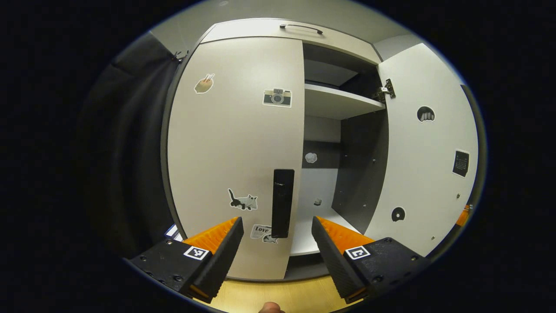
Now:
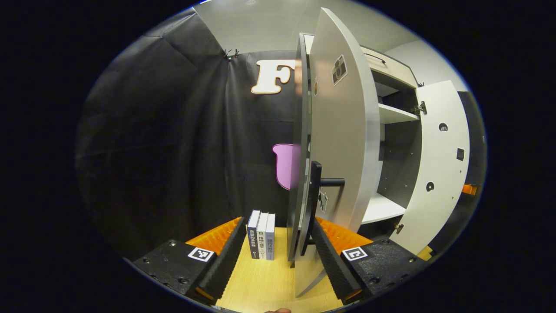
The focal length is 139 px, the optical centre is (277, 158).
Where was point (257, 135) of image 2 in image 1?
hidden
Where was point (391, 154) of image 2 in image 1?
[347, 160]
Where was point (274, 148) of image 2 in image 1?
hidden
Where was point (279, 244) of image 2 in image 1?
hidden
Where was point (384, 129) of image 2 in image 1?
[339, 127]
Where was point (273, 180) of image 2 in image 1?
hidden
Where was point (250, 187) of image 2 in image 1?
hidden
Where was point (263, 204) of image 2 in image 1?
hidden
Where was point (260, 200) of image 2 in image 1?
hidden
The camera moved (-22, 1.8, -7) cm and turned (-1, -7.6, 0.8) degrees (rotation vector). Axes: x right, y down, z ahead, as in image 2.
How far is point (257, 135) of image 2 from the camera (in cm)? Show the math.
In image 1: hidden, so can't triangulate
Estimated depth ≈ 59.9 cm
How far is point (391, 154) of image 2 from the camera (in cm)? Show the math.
In image 1: (347, 160)
Lens distortion: too large to triangulate
Estimated depth ≈ 48.6 cm
